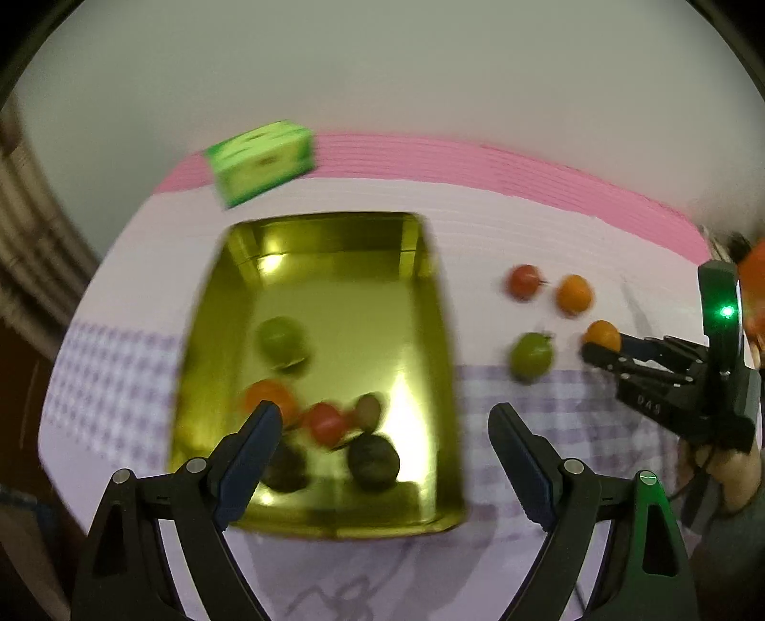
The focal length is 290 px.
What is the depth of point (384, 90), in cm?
35.1
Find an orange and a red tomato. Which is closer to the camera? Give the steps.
Orange: pixel (574, 296), depth ≈ 23.1 cm
Red tomato: pixel (328, 425), depth ≈ 16.7 cm
Comparison: 16.7 < 23.1
Closer: red tomato
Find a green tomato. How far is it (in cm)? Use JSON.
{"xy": [532, 354], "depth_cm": 19.5}
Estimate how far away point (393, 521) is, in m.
0.161
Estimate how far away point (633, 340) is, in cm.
19.7
